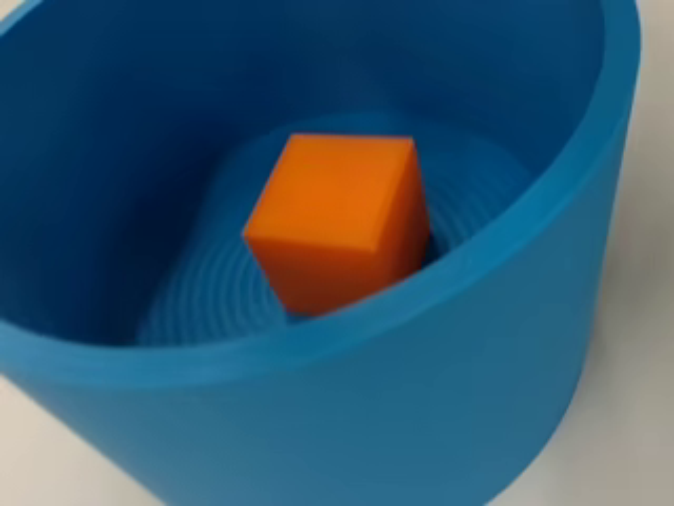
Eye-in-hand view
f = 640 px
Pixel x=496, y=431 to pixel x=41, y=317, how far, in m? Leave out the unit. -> 0.128
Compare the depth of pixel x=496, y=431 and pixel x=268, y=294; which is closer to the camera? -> pixel x=496, y=431
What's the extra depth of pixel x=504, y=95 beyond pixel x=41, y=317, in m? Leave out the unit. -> 0.030
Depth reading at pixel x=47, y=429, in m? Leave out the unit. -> 0.228
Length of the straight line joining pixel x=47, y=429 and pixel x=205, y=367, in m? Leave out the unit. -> 0.156
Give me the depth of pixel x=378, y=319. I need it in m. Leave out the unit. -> 0.100
